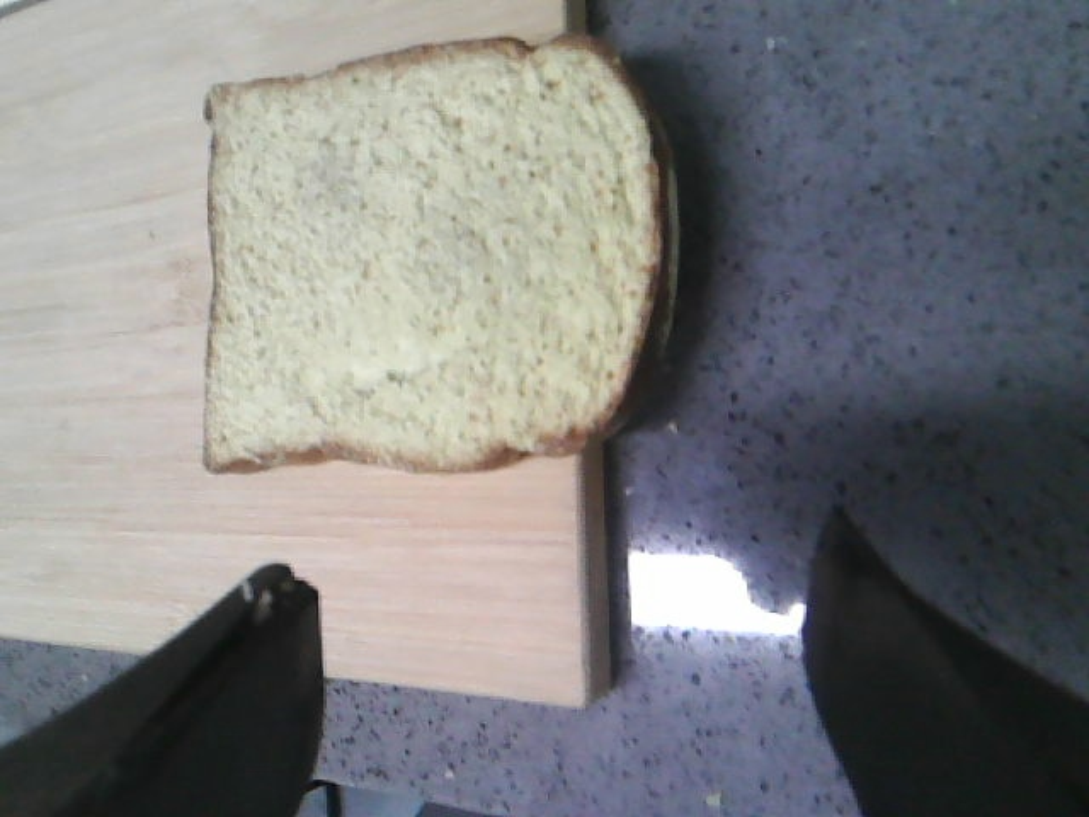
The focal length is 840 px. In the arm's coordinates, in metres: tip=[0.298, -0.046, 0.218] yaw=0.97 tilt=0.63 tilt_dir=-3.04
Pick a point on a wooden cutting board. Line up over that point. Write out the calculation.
Wooden cutting board: at (104, 511)
Where the gripper would land: (741, 551)
Offset right in the image ≈ -0.218 m
Offset up in the image ≈ 0.012 m
Image right, in the arm's axes = (cos(yaw), sin(yaw)) = (cos(0.97), sin(0.97)) = (0.565, 0.825)
Image up, in the arm's axes = (-sin(yaw), cos(yaw)) = (-0.825, 0.565)
Move = offset right * image right + offset up * image up = -0.218 * (0.565, 0.825) + 0.012 * (-0.825, 0.565) = (-0.133, -0.173) m
New position = tip + move = (0.298, -0.046) + (-0.133, -0.173) = (0.165, -0.219) m
Length of the move = sqrt((-0.133)^2 + (-0.173)^2) = 0.218 m
Lined up before moving (within 0.02 m)? 0.218 >= 0.02, so no
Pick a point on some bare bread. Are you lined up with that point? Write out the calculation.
Bare bread: at (426, 256)
Where the gripper would land: (741, 551)
Offset right in the image ≈ -0.071 m
Offset up in the image ≈ 0.080 m
Image right, in the arm's axes = (cos(yaw), sin(yaw)) = (cos(0.97), sin(0.97)) = (0.565, 0.825)
Image up, in the arm's axes = (-sin(yaw), cos(yaw)) = (-0.825, 0.565)
Move = offset right * image right + offset up * image up = -0.071 * (0.565, 0.825) + 0.080 * (-0.825, 0.565) = (-0.106, -0.013) m
New position = tip + move = (0.298, -0.046) + (-0.106, -0.013) = (0.192, -0.059) m
Length of the move = sqrt((-0.106)^2 + (-0.013)^2) = 0.107 m
Lined up (within 0.02 m)? 0.107 >= 0.02, so no
